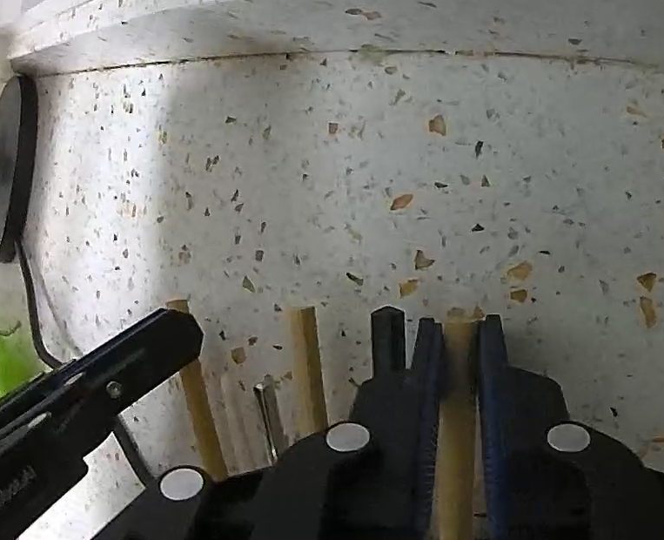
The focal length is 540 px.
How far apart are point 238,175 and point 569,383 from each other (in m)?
0.131

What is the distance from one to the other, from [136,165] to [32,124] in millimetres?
197

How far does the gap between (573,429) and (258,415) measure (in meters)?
0.126

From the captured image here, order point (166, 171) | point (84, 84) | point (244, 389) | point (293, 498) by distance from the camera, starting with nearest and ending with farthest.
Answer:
point (293, 498)
point (244, 389)
point (166, 171)
point (84, 84)

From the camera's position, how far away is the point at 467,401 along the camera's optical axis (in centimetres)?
11.8

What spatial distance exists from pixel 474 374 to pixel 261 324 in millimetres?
85

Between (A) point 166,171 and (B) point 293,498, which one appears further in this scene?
(A) point 166,171

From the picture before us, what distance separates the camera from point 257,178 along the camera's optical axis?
0.597 ft

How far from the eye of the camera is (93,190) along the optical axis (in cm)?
27.7

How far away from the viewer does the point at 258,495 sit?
0.239ft

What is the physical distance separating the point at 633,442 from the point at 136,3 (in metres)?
0.197

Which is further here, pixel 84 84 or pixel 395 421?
pixel 84 84

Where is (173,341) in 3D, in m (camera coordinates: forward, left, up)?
(0.177, 0.055, -0.025)

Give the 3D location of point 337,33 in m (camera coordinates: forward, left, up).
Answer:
(0.137, 0.001, 0.064)

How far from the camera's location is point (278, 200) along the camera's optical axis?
0.574ft

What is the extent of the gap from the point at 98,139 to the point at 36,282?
0.136 meters

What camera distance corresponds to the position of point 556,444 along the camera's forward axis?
76mm

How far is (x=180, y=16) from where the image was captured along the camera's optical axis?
151 mm

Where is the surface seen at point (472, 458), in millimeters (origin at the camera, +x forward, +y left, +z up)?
(120, -32, -46)

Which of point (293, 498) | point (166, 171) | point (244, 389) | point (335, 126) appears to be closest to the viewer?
point (293, 498)

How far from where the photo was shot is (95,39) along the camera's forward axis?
20.3 cm

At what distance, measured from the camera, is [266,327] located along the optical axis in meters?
0.179
